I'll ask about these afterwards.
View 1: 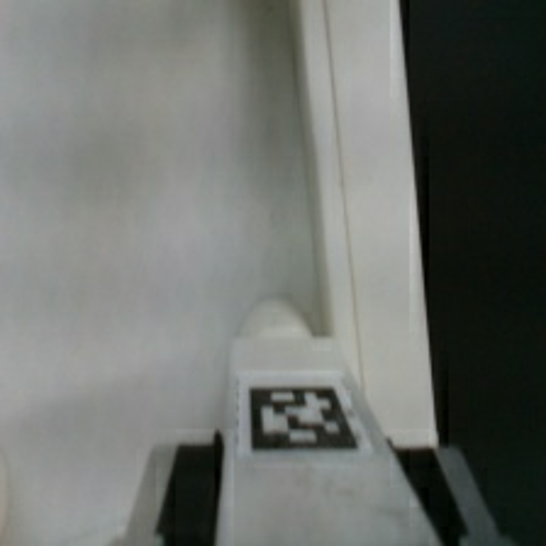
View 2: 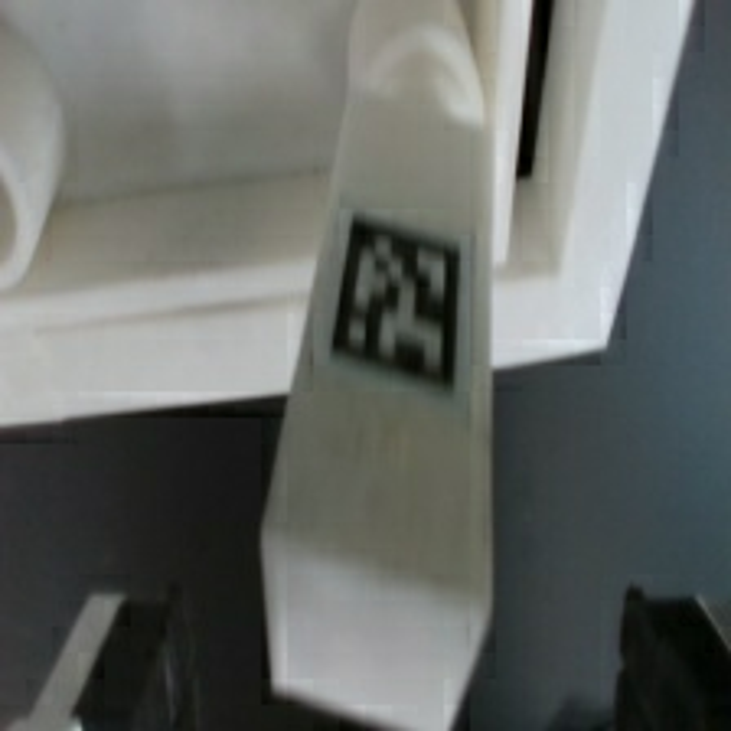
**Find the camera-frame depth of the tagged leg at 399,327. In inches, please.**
3.5

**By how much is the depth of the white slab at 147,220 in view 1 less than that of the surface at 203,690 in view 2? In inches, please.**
6.5

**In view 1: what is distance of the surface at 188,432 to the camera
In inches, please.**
5.5

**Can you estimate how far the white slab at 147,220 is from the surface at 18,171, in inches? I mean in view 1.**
1.7

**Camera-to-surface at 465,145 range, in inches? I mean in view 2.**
4.2

